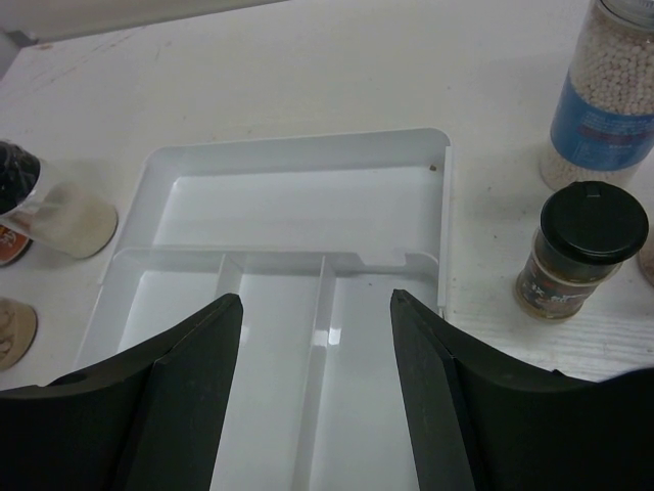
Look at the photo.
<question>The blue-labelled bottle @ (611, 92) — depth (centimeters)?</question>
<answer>19.9</answer>
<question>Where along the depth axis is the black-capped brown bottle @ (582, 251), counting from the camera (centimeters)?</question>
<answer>16.9</answer>
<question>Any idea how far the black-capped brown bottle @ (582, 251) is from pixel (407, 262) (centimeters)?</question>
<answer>12.0</answer>
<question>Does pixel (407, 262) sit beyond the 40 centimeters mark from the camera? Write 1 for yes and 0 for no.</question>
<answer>0</answer>
